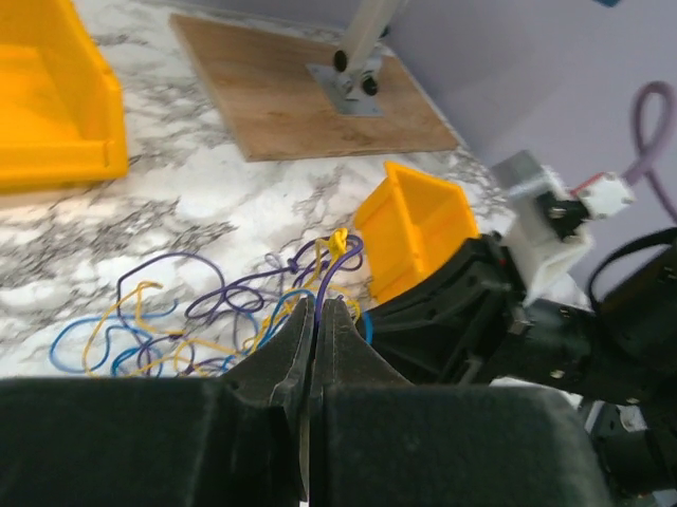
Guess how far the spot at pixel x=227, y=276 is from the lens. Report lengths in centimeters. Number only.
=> 35.9
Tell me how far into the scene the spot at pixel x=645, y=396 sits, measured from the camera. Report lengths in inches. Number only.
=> 10.2
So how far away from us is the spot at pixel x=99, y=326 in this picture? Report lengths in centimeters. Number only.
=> 28.3
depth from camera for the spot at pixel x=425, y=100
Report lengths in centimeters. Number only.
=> 76.0
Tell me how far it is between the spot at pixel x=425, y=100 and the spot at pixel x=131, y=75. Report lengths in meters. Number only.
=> 0.513
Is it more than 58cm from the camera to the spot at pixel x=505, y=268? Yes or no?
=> No
